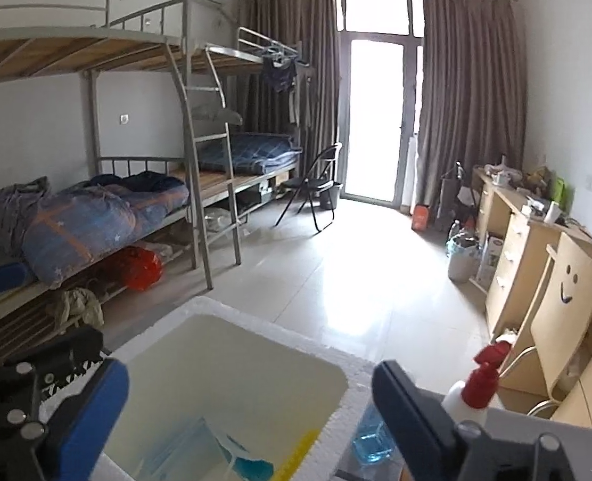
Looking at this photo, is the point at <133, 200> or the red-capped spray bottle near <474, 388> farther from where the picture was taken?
The point at <133, 200>.
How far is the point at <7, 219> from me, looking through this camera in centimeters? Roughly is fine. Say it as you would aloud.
One hundred nineteen centimetres.
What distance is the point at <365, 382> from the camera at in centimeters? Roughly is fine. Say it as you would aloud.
Twenty centimetres.
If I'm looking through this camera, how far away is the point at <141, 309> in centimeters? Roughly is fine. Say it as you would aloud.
One hundred sixty-one centimetres.
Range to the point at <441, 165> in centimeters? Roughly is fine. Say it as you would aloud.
Three hundred nine centimetres.
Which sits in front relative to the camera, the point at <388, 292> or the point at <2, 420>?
The point at <2, 420>.
